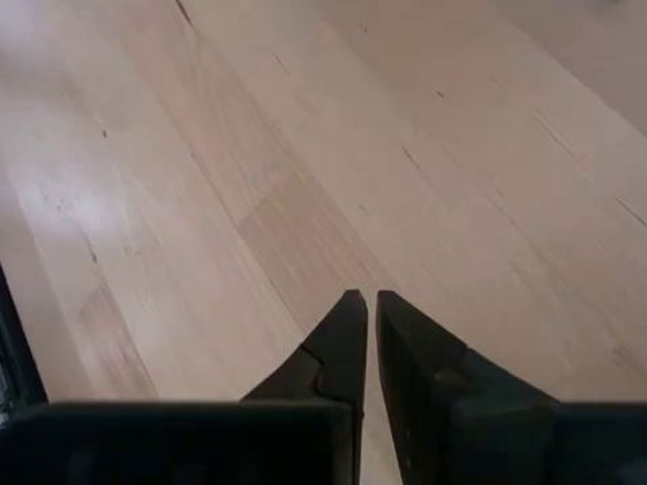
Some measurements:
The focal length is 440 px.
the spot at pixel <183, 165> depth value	9.1 in.
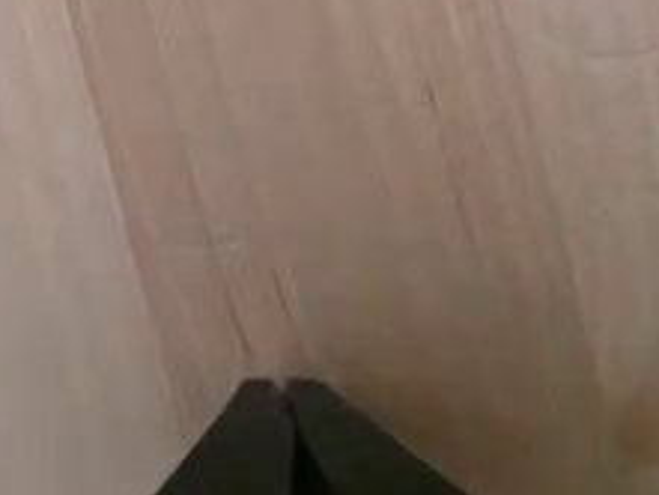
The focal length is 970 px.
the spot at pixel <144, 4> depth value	4.3 in.
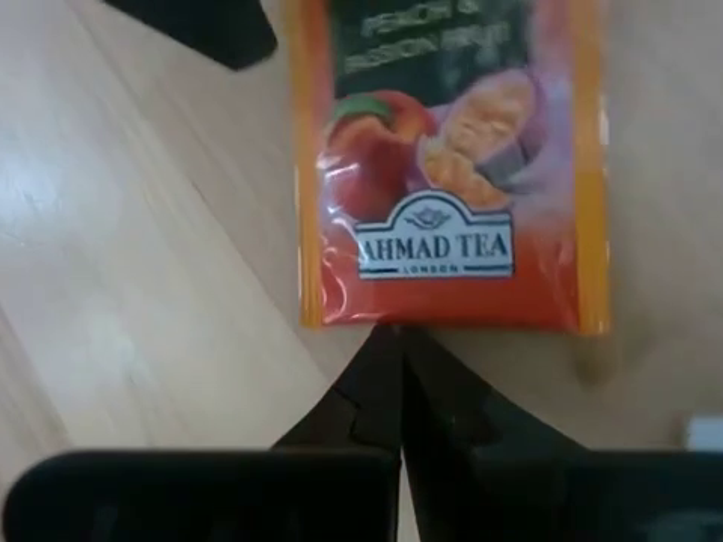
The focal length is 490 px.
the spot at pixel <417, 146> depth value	3.4 in.
